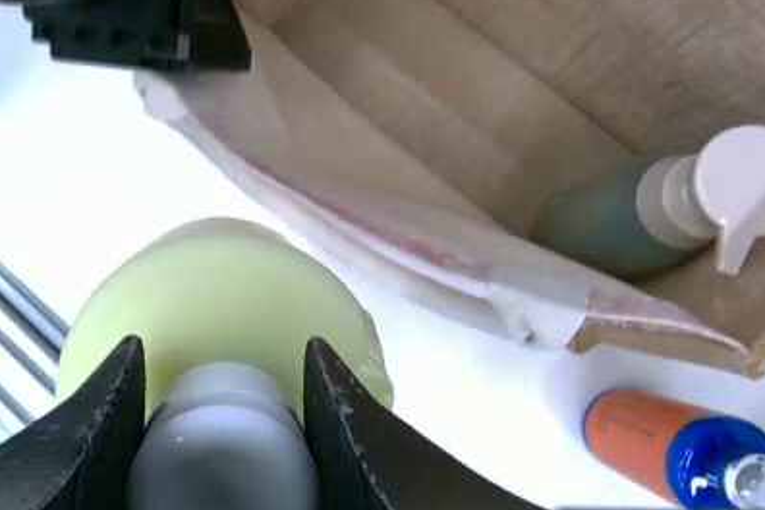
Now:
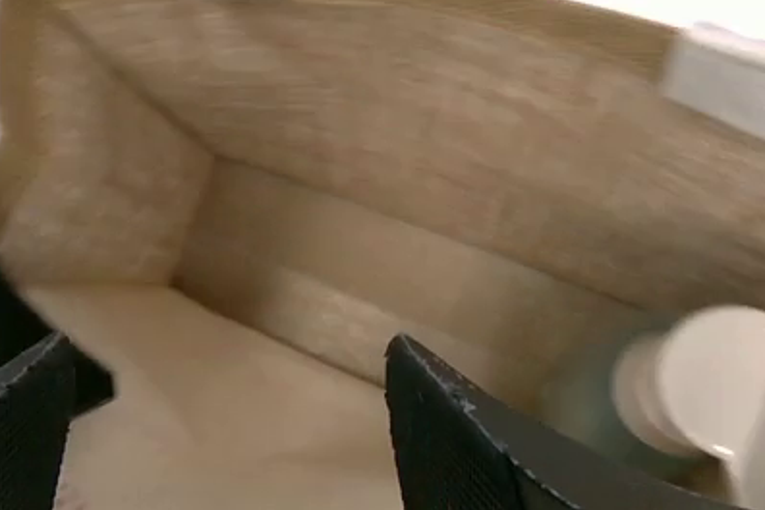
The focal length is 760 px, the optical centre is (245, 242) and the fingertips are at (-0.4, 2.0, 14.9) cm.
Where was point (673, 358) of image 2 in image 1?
[705, 156]
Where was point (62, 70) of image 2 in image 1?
out of view
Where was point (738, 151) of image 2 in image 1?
out of view
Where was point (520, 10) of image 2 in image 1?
out of view
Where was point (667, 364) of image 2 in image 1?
[701, 160]
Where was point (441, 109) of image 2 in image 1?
out of view
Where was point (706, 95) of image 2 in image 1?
out of view
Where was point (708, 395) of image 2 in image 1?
[727, 178]
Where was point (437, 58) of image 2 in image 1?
out of view
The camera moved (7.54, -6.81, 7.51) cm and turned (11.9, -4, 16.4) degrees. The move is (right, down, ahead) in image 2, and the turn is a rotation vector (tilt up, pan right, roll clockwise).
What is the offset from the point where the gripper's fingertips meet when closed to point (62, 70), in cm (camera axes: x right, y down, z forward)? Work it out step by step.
Match in image 1: out of view, so can't triangulate
Depth ≈ 29.6 cm
Right of the camera = (x - centre x) × depth / focal length = (62 - 245) × 29.6 / 760 = -7.1 cm
Down from the camera = (y - centre y) × depth / focal length = (70 - 242) × 29.6 / 760 = -6.7 cm
From the fingertips = (right, down, depth) - fingertips = (-7.1, -6.7, 29.6) - (-0.4, 2.0, 14.9) = (-6.7, -8.7, 14.7) cm
Would closing now pinch that exact spot? no
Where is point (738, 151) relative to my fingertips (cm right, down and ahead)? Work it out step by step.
Match in image 1: out of view, so can't triangulate
Depth ≈ 23.4 cm
Right of the camera ≈ 15.4 cm
Down from the camera ≈ -2.8 cm
From the fingertips = (right, down, depth) - fingertips = (15.4, -2.8, 23.4) - (-0.4, 2.0, 14.9) = (15.8, -4.8, 8.5) cm
Would closing now pinch that exact spot? no
